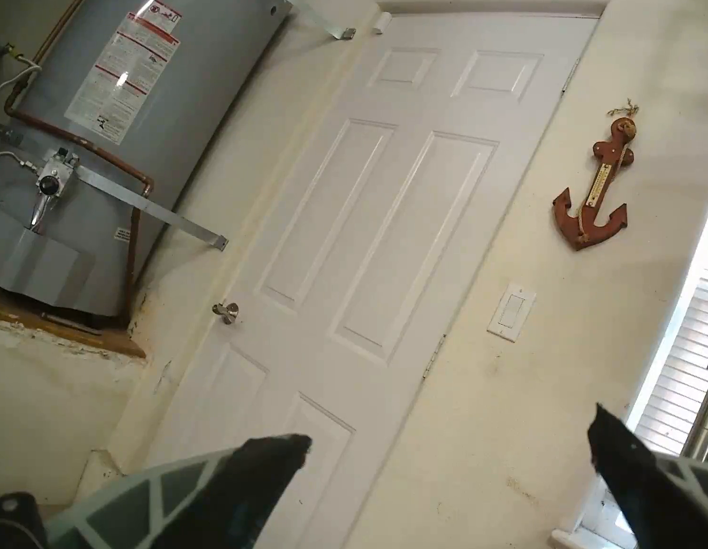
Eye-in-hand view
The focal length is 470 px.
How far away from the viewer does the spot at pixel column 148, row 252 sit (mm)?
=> 1873
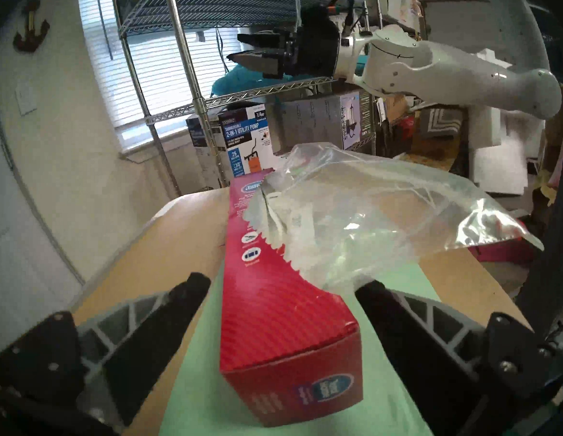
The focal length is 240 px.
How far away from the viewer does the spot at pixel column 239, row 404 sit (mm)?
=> 146
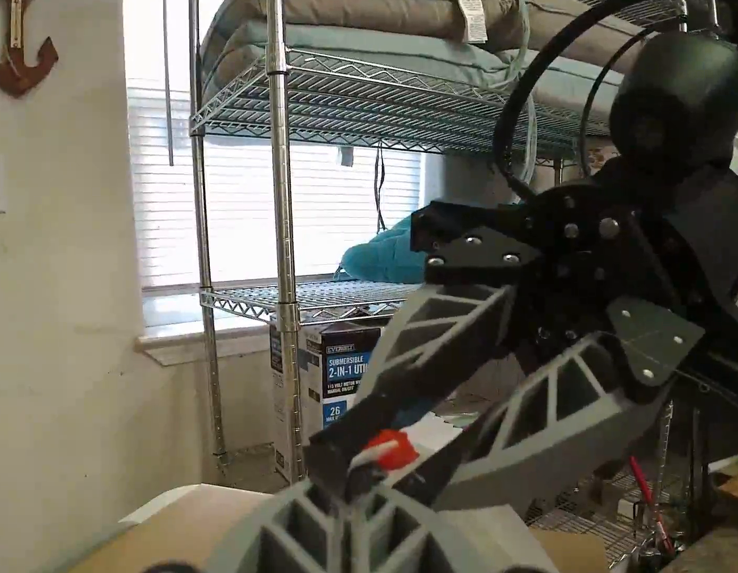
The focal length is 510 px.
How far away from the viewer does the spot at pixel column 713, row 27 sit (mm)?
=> 1609
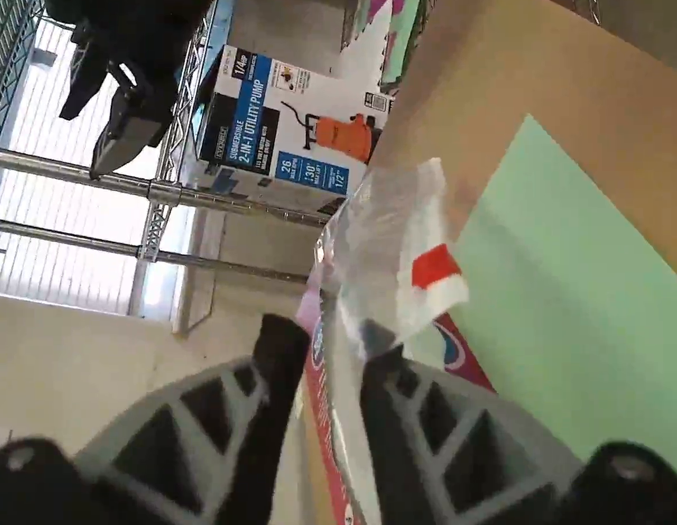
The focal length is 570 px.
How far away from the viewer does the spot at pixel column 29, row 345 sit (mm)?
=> 1104
